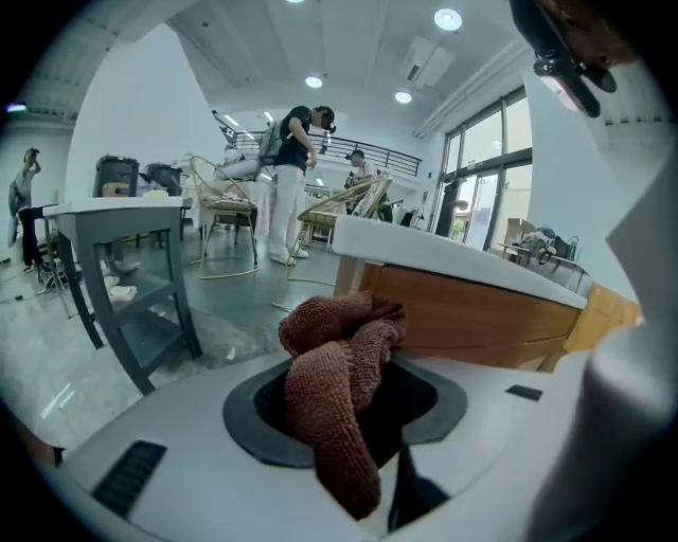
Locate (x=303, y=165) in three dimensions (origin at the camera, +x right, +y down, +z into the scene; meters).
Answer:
(-0.309, -0.856, 1.161)

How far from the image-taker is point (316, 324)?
8.1 centimetres

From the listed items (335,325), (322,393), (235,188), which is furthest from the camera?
(235,188)

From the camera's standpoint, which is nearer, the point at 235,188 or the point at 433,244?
the point at 433,244

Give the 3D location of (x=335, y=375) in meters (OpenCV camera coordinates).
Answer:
(-0.003, 0.046, 0.062)

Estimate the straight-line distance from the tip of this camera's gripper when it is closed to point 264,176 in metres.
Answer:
1.387

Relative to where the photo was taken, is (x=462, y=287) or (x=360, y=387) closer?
(x=360, y=387)

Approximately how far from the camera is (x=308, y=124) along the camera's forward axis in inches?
41.37

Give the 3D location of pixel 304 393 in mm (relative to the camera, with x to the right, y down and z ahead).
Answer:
(-16, 54, 59)

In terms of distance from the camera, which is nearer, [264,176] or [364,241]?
[364,241]

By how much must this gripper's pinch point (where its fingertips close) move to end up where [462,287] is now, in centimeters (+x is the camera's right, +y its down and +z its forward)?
(8.8, -4.0, 0.0)

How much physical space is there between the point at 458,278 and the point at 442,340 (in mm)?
62

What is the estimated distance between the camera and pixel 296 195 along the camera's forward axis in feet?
4.056

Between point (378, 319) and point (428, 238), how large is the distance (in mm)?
61

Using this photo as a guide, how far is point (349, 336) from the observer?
0.087 m

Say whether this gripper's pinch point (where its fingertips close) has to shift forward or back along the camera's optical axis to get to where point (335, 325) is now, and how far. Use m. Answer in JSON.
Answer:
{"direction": "back", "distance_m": 0.028}

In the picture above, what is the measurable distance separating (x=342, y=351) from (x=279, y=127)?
158.4 centimetres

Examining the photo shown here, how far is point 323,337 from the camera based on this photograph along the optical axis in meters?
0.081

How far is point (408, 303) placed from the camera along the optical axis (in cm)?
11.4

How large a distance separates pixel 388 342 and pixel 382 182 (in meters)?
0.702

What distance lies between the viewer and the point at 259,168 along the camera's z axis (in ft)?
3.342

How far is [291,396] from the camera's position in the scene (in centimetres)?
6.0

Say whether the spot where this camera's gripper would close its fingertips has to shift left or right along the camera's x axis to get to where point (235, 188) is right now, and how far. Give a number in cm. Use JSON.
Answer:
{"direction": "left", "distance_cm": 76.1}

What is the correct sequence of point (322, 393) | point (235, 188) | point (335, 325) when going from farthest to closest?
1. point (235, 188)
2. point (335, 325)
3. point (322, 393)

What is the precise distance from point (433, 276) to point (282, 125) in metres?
1.556

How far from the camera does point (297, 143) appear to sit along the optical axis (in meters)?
1.053

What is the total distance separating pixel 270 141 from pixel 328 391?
1.578m
